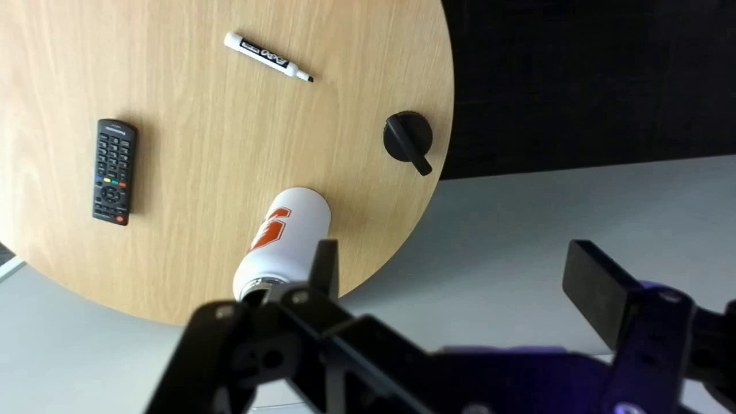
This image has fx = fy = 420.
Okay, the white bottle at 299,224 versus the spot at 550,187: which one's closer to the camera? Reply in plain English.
That would be the white bottle at 299,224.

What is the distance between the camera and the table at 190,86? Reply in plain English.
It's roughly 570 mm from the lens.

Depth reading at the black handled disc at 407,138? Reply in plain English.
550 mm, roughly.

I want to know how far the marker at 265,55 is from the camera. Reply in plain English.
It's about 547 mm away.

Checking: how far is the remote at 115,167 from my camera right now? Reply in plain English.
The depth is 593 mm.

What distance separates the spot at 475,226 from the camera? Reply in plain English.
About 1018 mm.

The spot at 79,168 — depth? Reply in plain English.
622 mm.

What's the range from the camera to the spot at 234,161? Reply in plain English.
Roughly 618 mm from the viewpoint.

